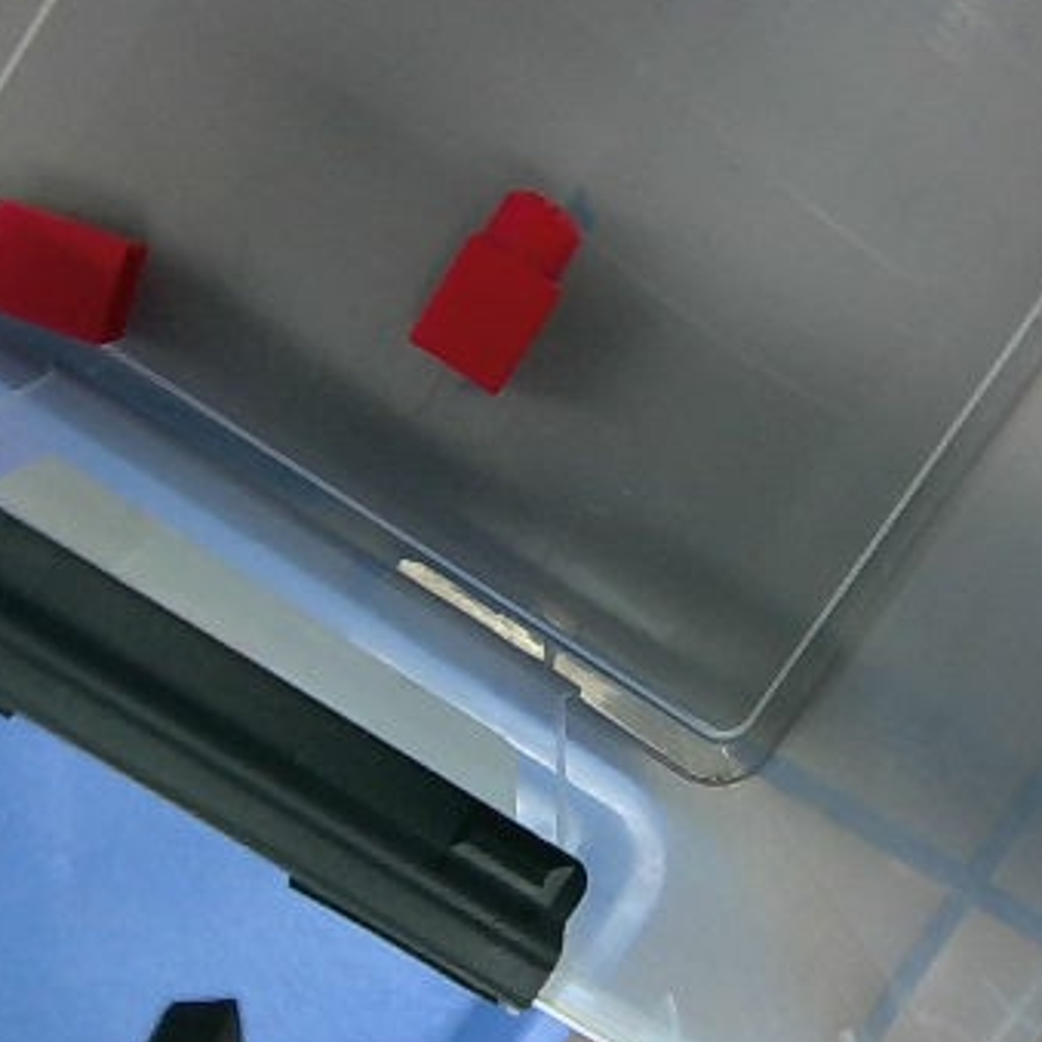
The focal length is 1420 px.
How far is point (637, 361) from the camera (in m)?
0.457
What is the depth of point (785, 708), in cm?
48.0
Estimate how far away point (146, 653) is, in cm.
29.0
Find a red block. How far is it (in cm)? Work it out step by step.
Position in the image: (53, 272)
Opposite edges: (11, 313), (45, 211)
Size in pixels = sqrt((45 - 11)^2 + (313 - 211)^2) = 108 px
True size: about 3.1 cm
Distance from the camera = focal length * true size / size in pixels = 1420 * 3.1 / 108 = 40.8 cm
